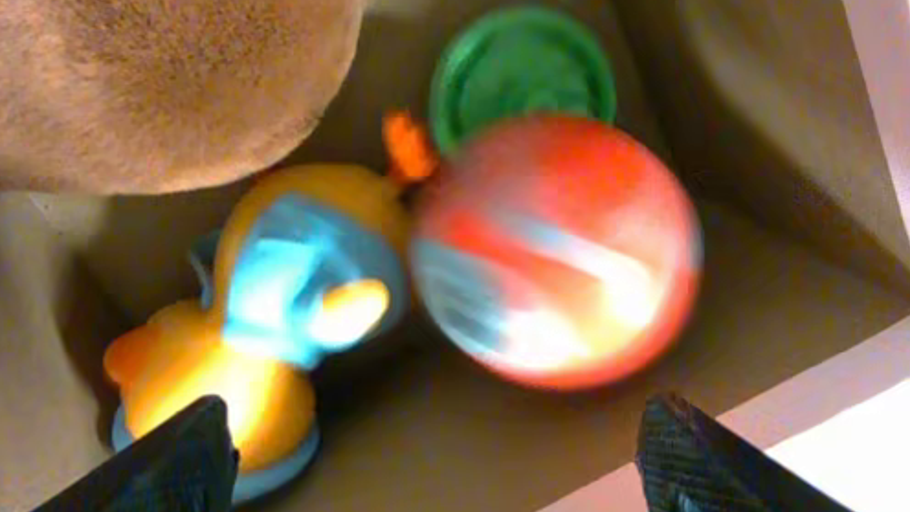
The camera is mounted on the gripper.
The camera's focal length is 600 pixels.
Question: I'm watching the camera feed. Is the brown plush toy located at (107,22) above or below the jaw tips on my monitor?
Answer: above

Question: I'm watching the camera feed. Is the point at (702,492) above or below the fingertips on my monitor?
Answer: below

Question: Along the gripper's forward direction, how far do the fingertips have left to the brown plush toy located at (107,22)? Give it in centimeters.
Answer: 2.3

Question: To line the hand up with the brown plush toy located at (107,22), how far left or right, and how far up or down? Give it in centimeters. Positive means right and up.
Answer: -5.0, 5.9

